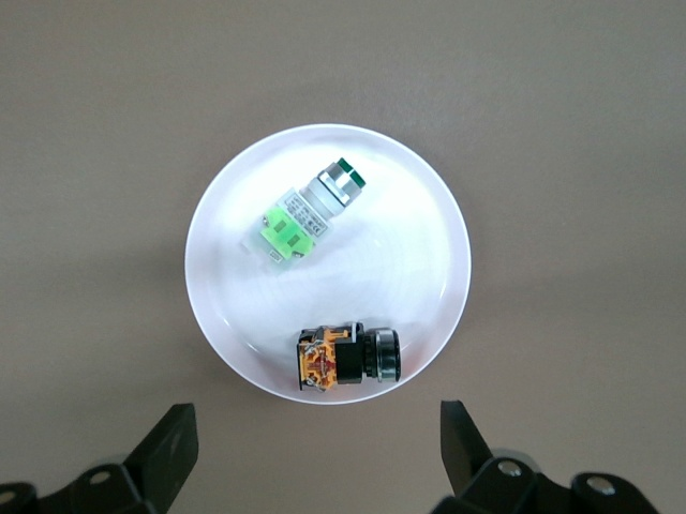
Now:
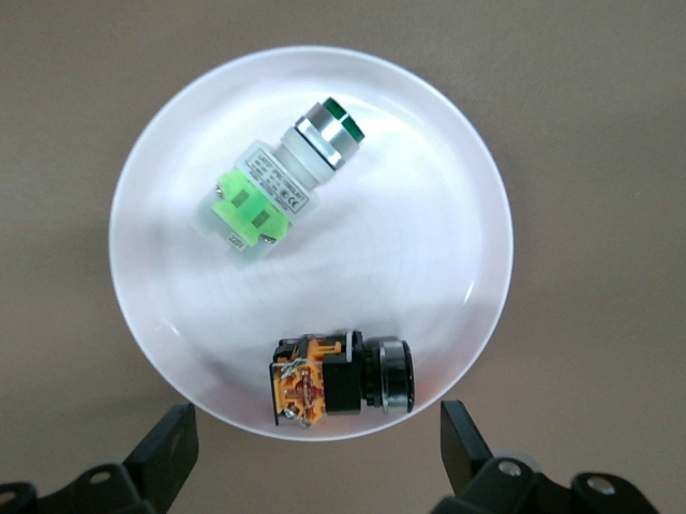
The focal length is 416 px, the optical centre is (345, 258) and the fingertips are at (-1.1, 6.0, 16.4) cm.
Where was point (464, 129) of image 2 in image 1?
[435, 179]
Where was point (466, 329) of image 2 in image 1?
[439, 322]
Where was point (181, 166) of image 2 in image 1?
[234, 203]
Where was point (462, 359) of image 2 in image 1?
[436, 343]
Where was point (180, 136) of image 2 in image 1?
[236, 182]
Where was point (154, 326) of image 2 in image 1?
[212, 317]
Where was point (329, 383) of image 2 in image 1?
[340, 358]
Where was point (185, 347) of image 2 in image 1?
[233, 333]
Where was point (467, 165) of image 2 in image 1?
[438, 204]
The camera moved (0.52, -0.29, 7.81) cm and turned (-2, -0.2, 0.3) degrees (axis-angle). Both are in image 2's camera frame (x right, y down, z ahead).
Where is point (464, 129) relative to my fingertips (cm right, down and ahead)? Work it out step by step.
In image 1: (435, 179)
Lens distortion: small
With the camera's turn undone = (435, 179) rotated by (2, 0.2, -0.3) degrees = (437, 163)
Parallax in y = 163 - 129 = 34 px
Pixels from centre = 163 - 258 = -95 px
Depth = (focal length · move down - pixels from centre · move ahead) / parallax = (416 · (-0.29) - (-95) · 7.81) / 34 = (-120.64 - (-741.95)) / 34 = 621.31 / 34 = 18.3 cm
Right of the camera = (x - centre x) · depth / focal length = (464 - 345) · 18.3 / 416 = 5.2 cm
Down from the camera = (y - centre y) · depth / focal length = (129 - 258) · 18.3 / 416 = -5.7 cm
Offset = (right, down, depth) - fingertips = (5.2, -5.7, 18.3) - (-1.1, 6.0, 16.4) = (6.3, -11.7, 1.9) cm
Between the fingers? no
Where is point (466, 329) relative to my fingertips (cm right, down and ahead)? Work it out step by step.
In image 1: (439, 322)
Lens distortion: small
With the camera's turn undone = (439, 322) rotated by (2, 0.2, -0.3) degrees = (440, 307)
Parallax in x = 440 - 466 = -26 px
Pixels from centre = 440 - 345 = 95 px
Depth = (focal length · move right - pixels from centre · move ahead) / parallax = (416 · 0.52 - 95 · 7.81) / (-26) = (216.32 - 741.95) / (-26) = -525.63 / (-26) = 20.2 cm
Right of the camera = (x - centre x) · depth / focal length = (466 - 345) · 20.2 / 416 = 5.9 cm
Down from the camera = (y - centre y) · depth / focal length = (329 - 258) · 20.2 / 416 = 3.4 cm
Offset = (right, down, depth) - fingertips = (5.9, 3.4, 20.2) - (-1.1, 6.0, 16.4) = (7.0, -2.6, 3.8) cm
Between the fingers? no
